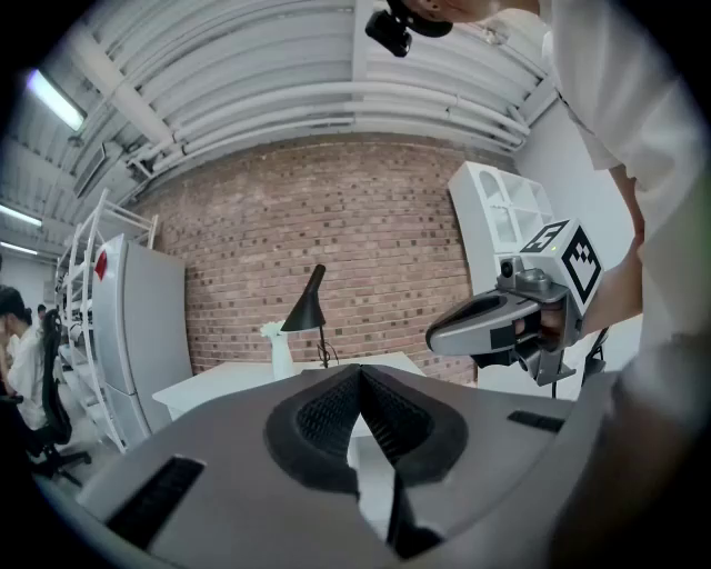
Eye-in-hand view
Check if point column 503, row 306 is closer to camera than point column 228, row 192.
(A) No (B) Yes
B
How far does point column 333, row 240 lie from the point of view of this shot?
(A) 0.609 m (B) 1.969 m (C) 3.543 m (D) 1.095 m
D
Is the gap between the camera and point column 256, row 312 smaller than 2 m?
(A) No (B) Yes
B
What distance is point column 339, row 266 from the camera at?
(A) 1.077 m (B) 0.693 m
A
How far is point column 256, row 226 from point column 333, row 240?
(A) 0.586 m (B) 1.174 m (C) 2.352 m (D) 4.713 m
A
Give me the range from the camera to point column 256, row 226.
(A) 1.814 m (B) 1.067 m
B
